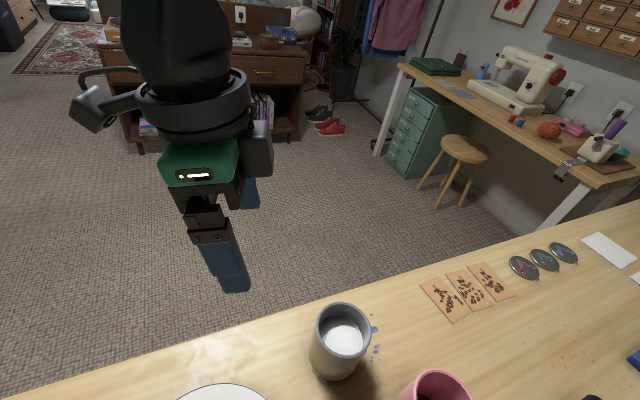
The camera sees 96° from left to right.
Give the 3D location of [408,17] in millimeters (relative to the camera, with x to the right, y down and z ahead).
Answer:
(713, -1470, 2325)

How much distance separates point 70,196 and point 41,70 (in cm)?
203.3

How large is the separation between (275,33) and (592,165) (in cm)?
193.2

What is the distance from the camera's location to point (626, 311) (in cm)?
55.7

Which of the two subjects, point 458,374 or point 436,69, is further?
point 436,69

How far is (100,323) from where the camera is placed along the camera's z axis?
46.09 inches

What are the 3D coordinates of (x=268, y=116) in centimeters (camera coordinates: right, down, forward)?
(-39.5, -64.0, 221.4)

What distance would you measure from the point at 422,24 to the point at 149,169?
2.466 meters

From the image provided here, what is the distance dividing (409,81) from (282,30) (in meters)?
1.323

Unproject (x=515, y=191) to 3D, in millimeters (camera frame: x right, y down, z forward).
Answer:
(1338, -58, 1976)

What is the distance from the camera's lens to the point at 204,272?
1415 millimetres

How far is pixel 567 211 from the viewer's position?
125.0cm

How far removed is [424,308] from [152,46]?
51.1 cm

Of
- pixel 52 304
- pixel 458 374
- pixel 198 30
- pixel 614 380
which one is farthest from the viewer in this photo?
pixel 52 304

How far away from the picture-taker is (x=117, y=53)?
155.9cm

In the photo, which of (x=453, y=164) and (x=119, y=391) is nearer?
(x=119, y=391)

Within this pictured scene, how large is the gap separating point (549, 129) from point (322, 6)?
3053 mm

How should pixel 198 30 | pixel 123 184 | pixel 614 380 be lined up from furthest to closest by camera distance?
1. pixel 123 184
2. pixel 614 380
3. pixel 198 30

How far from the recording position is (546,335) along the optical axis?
1.607 feet

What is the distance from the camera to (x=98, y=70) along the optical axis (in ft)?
0.506

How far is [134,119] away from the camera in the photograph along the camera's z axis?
209.6cm

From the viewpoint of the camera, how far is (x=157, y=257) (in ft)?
4.715

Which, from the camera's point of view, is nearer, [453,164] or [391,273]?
[391,273]
